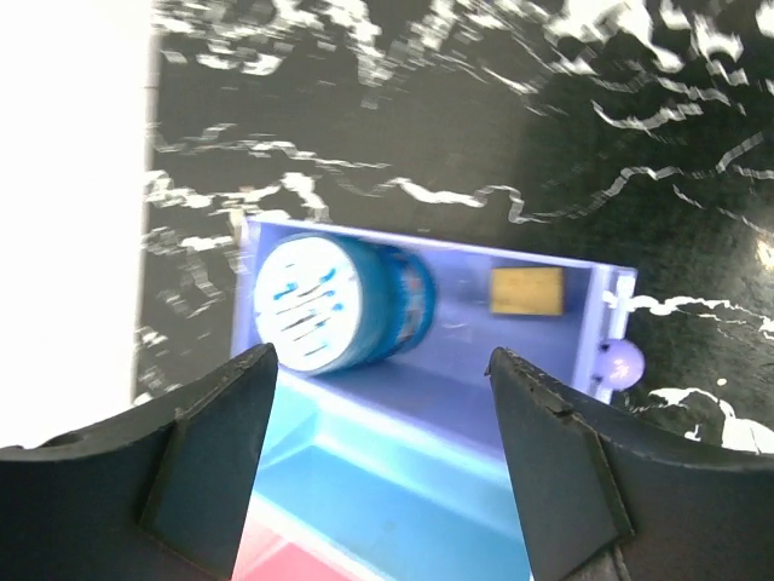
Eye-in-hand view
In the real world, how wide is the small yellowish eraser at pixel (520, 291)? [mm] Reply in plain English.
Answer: The width across the small yellowish eraser at pixel (520, 291) works out to 22 millimetres.
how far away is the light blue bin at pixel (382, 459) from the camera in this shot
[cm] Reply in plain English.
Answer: The light blue bin at pixel (382, 459) appears at a camera distance of 28.3 centimetres.
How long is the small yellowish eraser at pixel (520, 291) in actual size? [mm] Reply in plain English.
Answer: Taking its longest dimension, the small yellowish eraser at pixel (520, 291) measures about 32 millimetres.
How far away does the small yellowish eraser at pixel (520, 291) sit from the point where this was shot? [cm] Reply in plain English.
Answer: The depth of the small yellowish eraser at pixel (520, 291) is 22.0 centimetres.
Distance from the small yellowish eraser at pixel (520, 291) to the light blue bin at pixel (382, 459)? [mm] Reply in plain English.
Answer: The direct distance between the light blue bin at pixel (382, 459) and the small yellowish eraser at pixel (520, 291) works out to 135 millimetres.
